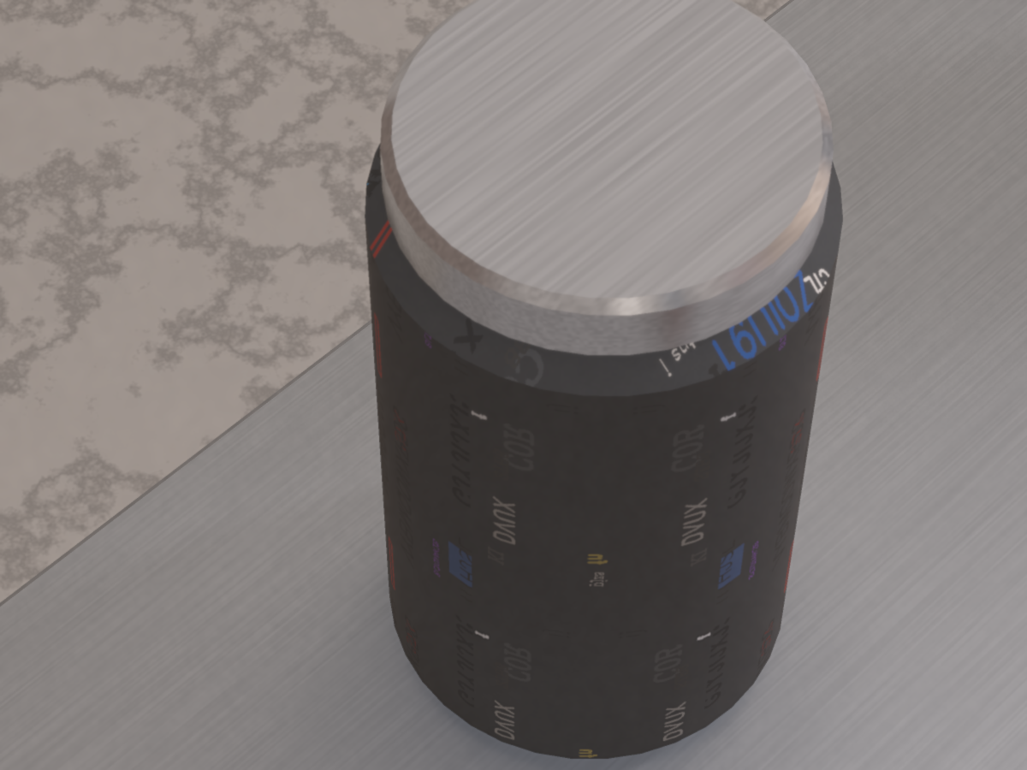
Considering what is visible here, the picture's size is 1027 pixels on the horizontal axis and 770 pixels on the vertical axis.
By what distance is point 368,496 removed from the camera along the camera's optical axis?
62.1 cm

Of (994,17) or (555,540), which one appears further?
(994,17)

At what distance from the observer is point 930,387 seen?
638 millimetres

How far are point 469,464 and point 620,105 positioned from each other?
7.0cm

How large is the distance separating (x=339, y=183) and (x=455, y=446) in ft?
4.397

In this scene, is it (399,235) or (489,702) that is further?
(489,702)

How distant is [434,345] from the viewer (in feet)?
1.578

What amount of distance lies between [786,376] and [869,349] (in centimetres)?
15.5

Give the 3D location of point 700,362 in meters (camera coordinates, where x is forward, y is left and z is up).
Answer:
(0.474, -0.031, 0.004)

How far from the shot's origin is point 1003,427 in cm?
63.2

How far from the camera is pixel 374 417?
0.633 m

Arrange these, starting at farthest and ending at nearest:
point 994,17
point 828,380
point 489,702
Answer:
point 994,17 > point 828,380 > point 489,702

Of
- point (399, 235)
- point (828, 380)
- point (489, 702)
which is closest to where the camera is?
point (399, 235)

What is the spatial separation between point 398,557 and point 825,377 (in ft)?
0.417

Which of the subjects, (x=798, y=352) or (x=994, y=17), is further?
(x=994, y=17)

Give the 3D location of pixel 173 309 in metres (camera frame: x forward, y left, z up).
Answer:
(1.770, 0.213, 0.047)

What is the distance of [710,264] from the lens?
1.521 feet

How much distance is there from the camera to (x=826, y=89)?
0.690 metres

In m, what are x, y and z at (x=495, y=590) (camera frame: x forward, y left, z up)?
(0.532, 0.003, -0.039)

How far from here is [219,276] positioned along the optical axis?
1785 millimetres

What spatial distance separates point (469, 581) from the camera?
53.5cm

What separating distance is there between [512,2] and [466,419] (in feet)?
0.242
